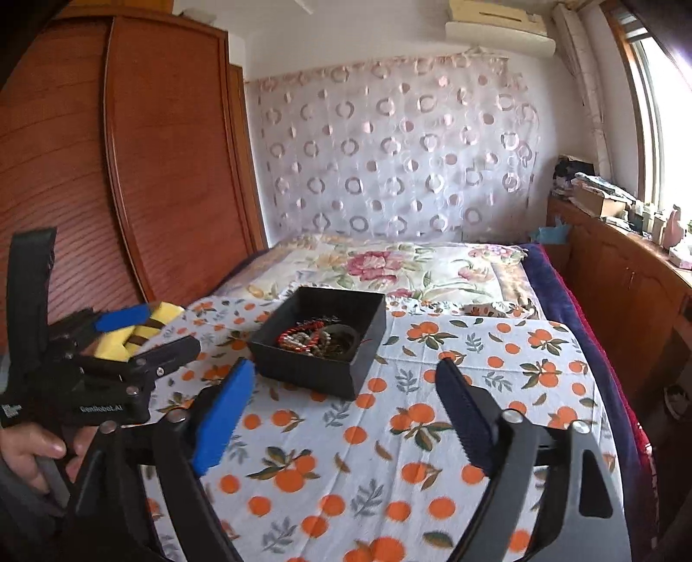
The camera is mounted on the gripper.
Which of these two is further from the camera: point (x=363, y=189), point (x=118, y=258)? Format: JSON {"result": "point (x=363, y=189)"}
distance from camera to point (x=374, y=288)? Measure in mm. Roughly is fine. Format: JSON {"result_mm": 1021}
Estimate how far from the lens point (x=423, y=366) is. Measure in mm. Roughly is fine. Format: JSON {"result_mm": 288}
